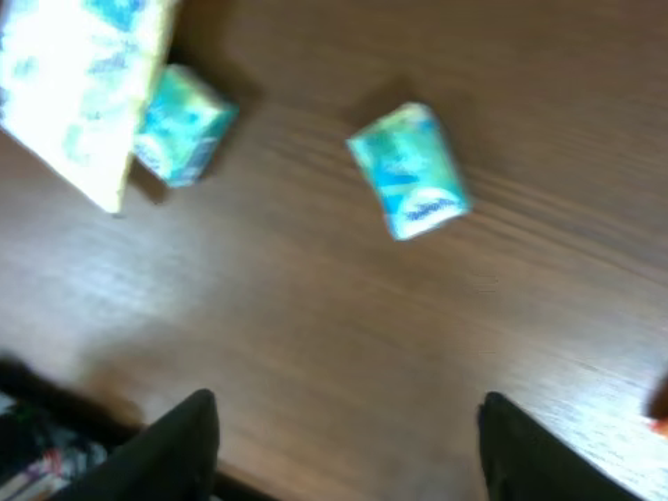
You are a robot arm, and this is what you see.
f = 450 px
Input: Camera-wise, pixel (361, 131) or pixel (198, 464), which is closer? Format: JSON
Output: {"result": "pixel (198, 464)"}
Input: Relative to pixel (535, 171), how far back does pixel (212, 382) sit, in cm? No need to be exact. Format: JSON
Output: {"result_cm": 13}
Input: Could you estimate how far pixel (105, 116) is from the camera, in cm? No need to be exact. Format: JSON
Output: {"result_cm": 33}
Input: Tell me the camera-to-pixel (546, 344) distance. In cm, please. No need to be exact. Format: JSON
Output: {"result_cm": 31}
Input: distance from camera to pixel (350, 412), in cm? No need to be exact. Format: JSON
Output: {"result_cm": 38}
